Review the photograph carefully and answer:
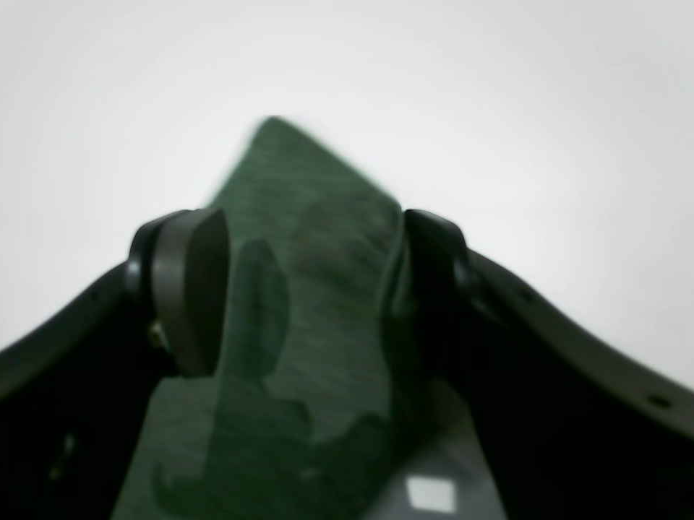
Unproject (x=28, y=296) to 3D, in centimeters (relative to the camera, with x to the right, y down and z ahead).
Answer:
(-12.9, 1.5, 15.4)

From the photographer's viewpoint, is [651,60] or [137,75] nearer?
[651,60]

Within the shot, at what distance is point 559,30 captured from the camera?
0.11 meters

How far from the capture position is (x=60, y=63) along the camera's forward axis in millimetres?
158

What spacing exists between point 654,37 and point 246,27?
0.396ft

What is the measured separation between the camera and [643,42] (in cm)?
10.4

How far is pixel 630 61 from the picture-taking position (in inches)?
4.11

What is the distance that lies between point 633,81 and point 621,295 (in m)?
0.06

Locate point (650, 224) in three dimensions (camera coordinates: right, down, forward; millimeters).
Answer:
(75, -9, 100)

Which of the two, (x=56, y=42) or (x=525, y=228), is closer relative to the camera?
(x=525, y=228)

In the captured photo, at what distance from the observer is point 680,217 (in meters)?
0.10

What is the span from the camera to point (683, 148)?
100 mm

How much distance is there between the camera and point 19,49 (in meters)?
0.17

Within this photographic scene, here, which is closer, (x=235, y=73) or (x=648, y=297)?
(x=648, y=297)

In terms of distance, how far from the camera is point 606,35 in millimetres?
106

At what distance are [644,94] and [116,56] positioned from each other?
175 mm

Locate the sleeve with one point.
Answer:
[304,217]
